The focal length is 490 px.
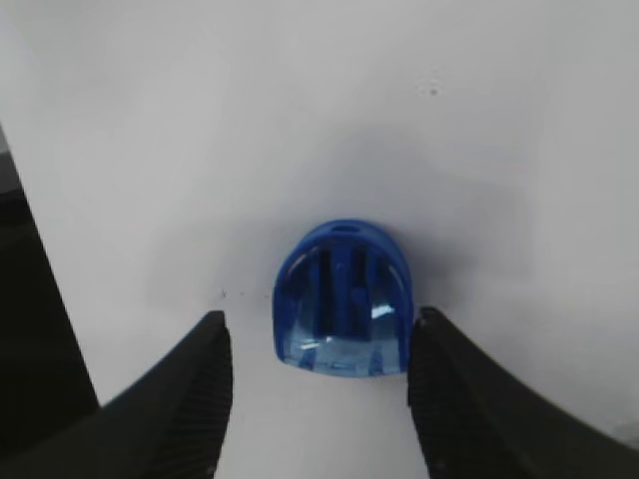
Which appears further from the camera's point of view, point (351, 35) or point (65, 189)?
point (65, 189)

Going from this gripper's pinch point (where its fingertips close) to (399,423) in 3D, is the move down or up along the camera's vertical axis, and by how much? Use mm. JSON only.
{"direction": "down", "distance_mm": 35}

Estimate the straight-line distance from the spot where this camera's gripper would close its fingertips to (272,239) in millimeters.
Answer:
33

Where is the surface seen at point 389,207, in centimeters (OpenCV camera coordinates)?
(1.9, -0.4, 13.6)

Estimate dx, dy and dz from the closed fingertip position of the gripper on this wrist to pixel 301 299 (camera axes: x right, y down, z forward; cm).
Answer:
(-0.4, -0.4, 0.9)

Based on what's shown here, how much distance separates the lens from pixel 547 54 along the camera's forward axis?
0.402ft

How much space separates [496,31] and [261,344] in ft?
0.36

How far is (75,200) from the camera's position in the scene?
0.15m

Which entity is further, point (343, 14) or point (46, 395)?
point (46, 395)

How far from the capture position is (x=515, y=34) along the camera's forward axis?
0.404 ft

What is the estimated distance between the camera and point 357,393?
0.488 feet

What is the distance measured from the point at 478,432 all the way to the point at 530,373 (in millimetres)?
72

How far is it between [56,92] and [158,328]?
7.9 cm

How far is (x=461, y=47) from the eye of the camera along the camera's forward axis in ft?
0.41

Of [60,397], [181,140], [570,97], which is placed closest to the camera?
[570,97]

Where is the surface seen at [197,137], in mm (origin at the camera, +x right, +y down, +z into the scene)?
(-36, -24, 143)

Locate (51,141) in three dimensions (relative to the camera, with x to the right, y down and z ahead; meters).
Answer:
(-0.083, -0.025, 0.152)

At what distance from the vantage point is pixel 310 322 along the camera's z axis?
0.430ft

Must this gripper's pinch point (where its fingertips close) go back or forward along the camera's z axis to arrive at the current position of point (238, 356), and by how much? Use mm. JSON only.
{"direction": "forward", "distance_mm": 33}

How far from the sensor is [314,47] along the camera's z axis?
13.3cm

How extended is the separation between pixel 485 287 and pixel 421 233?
0.075ft

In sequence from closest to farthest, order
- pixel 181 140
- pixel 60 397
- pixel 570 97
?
1. pixel 570 97
2. pixel 181 140
3. pixel 60 397

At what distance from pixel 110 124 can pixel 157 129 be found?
15mm

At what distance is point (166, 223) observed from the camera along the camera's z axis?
15.0cm

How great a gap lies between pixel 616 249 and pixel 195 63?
0.407ft

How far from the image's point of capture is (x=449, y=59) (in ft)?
0.42

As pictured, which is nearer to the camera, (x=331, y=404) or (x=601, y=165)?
(x=601, y=165)
